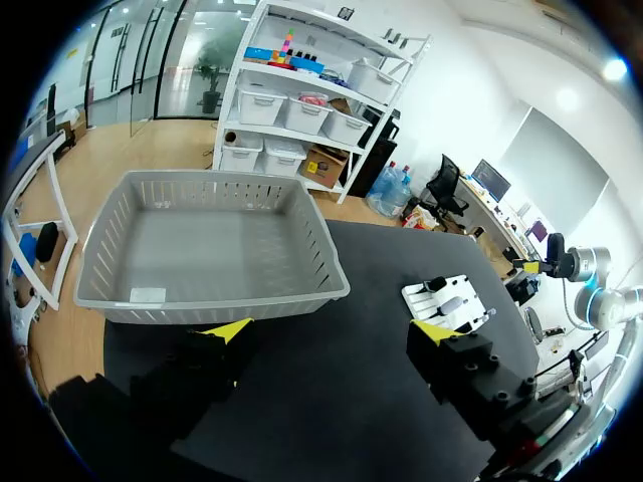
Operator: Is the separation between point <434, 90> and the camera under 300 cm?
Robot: yes
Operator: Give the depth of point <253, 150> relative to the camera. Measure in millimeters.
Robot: I'd estimate 1346 mm.
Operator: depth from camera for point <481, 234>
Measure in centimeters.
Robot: Roughly 130.0 cm.
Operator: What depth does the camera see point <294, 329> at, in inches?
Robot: Around 10.7 in.
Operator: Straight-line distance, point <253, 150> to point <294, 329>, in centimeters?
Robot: Roughly 143.5 cm in a straight line.
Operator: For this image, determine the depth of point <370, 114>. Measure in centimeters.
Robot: Its depth is about 161.1 cm.
